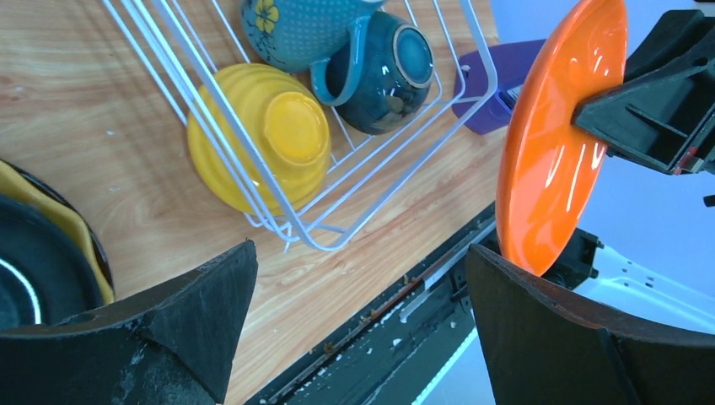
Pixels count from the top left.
Prompt: Compared with the jaws, is the orange plate at <552, 159> on the left or the right?
Response: Right.

Prompt: For this frame, decide whether the end effector is aligned with the yellow bowl at <276, 107> to within 1 in.
Response: No.

Prompt: how far left-right is the dark plate at <48, 283> relative to the hand
Response: 6.7 in to the left.

Prompt: In the approach direction, what's the distance between the fingertips and the dark plate at <48, 283>?
Response: Approximately 0.4 in.

